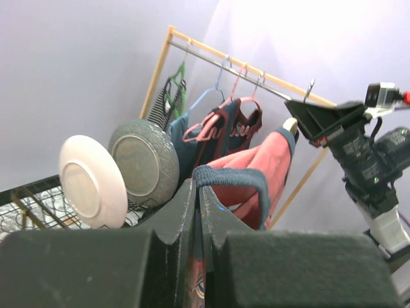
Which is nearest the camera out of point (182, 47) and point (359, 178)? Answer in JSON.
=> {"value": "point (359, 178)"}
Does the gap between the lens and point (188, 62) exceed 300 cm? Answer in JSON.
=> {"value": false}
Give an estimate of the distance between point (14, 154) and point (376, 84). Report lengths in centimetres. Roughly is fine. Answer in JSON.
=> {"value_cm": 92}
